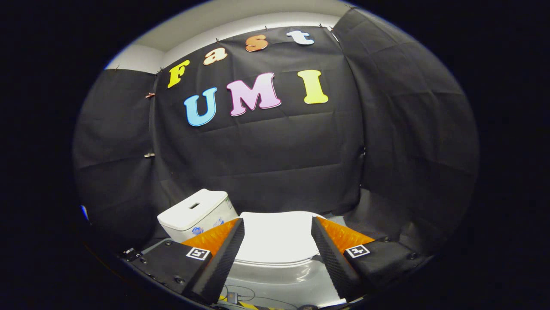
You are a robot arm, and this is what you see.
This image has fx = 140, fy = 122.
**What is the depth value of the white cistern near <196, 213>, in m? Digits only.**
0.439

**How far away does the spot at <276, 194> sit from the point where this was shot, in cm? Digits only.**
101.6

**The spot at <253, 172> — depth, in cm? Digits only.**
99.0

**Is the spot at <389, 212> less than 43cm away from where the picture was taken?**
No

